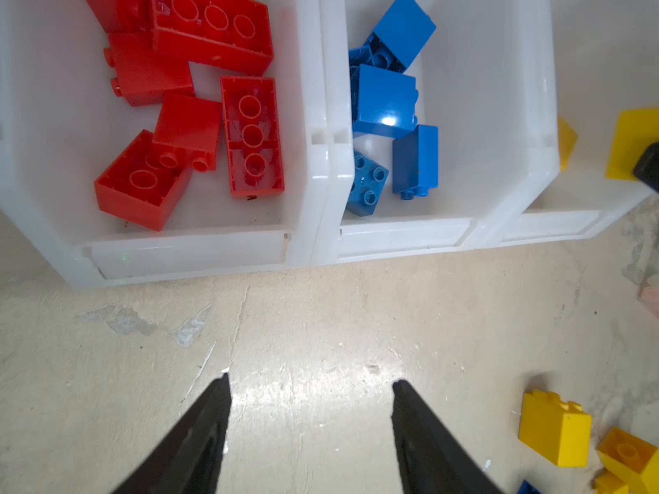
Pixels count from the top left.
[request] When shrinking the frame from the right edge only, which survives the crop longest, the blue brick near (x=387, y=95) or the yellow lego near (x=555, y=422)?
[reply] the blue brick
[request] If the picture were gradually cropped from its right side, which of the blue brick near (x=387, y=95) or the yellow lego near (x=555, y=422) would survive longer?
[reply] the blue brick
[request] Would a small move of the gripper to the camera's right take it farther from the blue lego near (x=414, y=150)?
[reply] no
